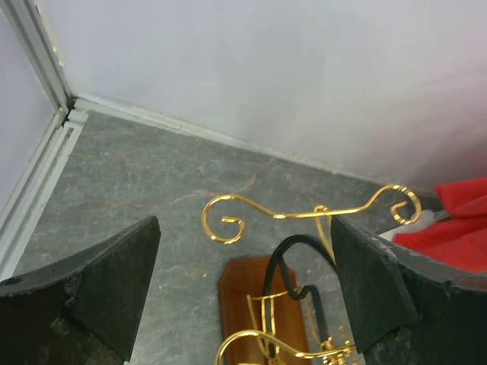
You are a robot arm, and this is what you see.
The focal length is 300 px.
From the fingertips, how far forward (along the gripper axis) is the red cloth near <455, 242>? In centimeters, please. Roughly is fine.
around 13 cm

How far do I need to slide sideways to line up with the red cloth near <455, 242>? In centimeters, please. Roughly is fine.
32 cm to the right

